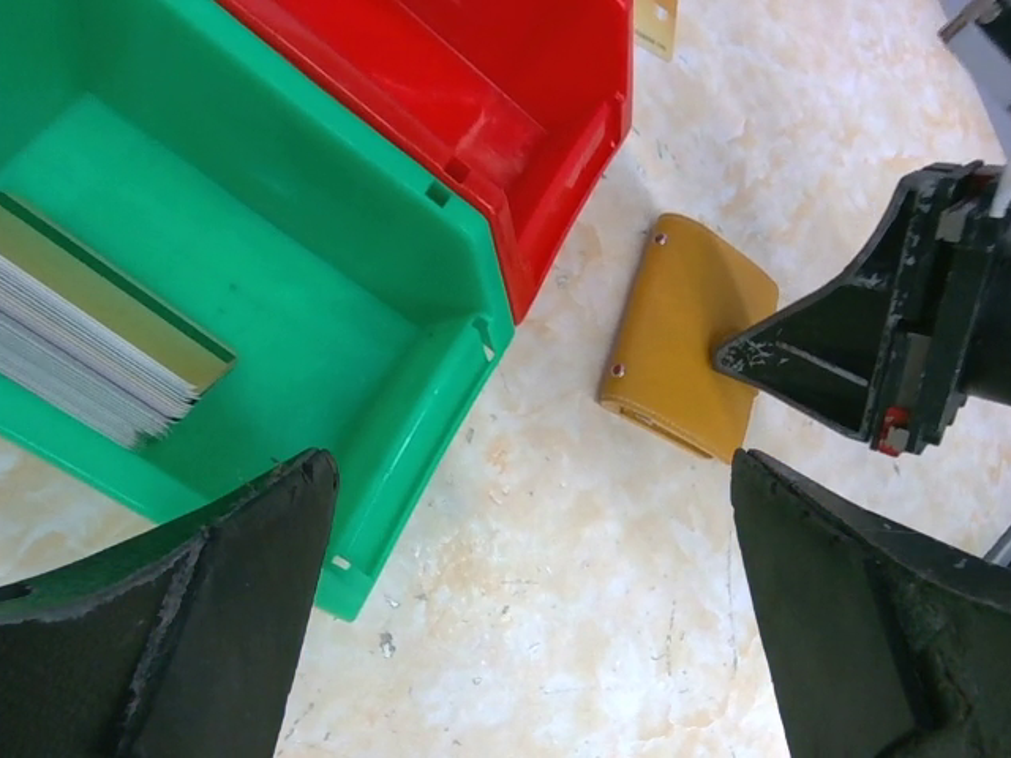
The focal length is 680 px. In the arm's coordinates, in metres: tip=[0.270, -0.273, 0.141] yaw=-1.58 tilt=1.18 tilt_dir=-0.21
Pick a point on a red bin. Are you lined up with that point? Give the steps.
Red bin: at (484, 79)
Spot straight below the gripper: (412, 500)
Offset right in the image ~ 0.032 m
Offset up in the image ~ 0.196 m
Image right, in the arm's axes = (cos(yaw), sin(yaw)) = (cos(-1.58), sin(-1.58)) = (-0.009, -1.000)
Image up, in the arm's axes = (-sin(yaw), cos(yaw)) = (1.000, -0.009)
Move = offset right * image right + offset up * image up = 0.032 * (-0.009, -1.000) + 0.196 * (1.000, -0.009) = (0.196, -0.034) m
New position = tip + move = (0.270, -0.273) + (0.196, -0.034) = (0.466, -0.307) m
Length of the move = sqrt(0.196**2 + (-0.034)**2) = 0.199 m
Lined up (within 0.02 m)? 0.199 >= 0.02, so no
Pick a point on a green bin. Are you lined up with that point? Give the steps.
Green bin: at (117, 109)
Spot straight below the gripper: (412, 500)
Offset right in the image ~ -0.106 m
Offset up in the image ~ 0.132 m
Image right, in the arm's axes = (cos(yaw), sin(yaw)) = (cos(-1.58), sin(-1.58)) = (-0.009, -1.000)
Image up, in the arm's axes = (-sin(yaw), cos(yaw)) = (1.000, -0.009)
Move = offset right * image right + offset up * image up = -0.106 * (-0.009, -1.000) + 0.132 * (1.000, -0.009) = (0.133, 0.105) m
New position = tip + move = (0.270, -0.273) + (0.133, 0.105) = (0.403, -0.168) m
Length of the move = sqrt(0.133**2 + 0.105**2) = 0.169 m
Lined up (within 0.02 m)? 0.169 >= 0.02, so no
